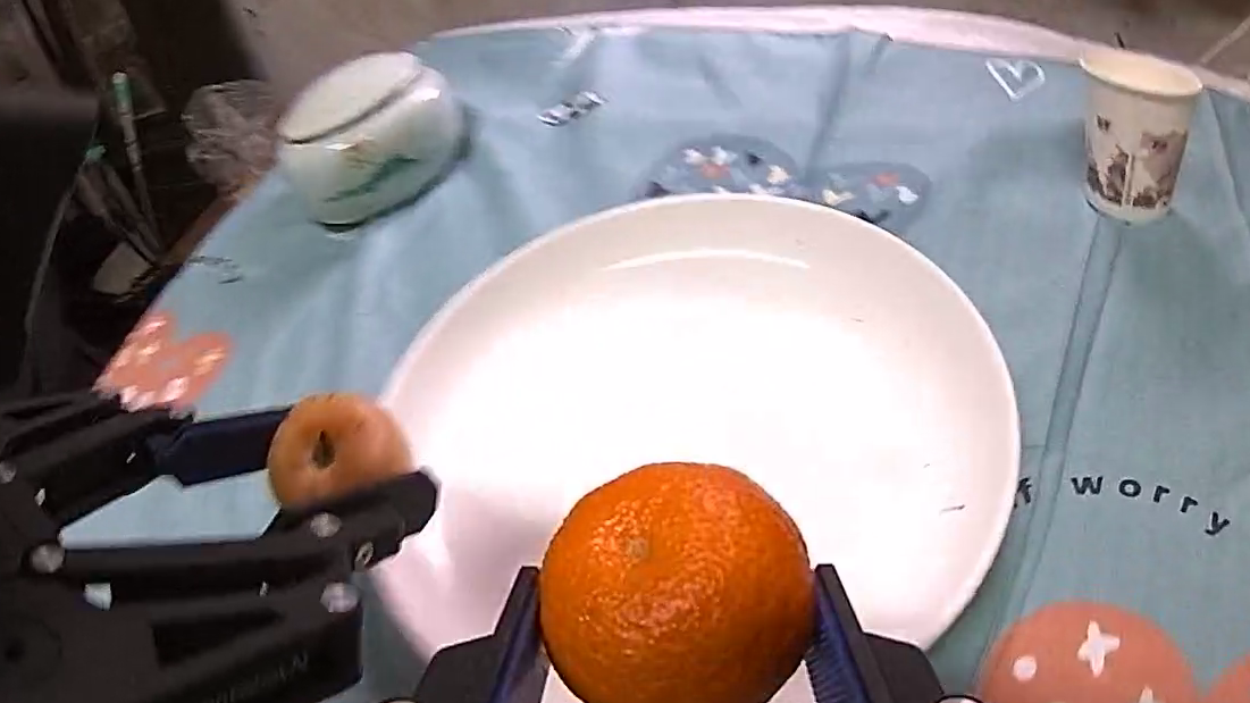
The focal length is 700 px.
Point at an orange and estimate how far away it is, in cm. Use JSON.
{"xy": [676, 580], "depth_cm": 9.4}
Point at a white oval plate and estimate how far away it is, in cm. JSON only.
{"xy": [777, 340], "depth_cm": 30.1}
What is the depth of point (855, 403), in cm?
27.4
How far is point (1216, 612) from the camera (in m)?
0.192
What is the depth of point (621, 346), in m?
0.314
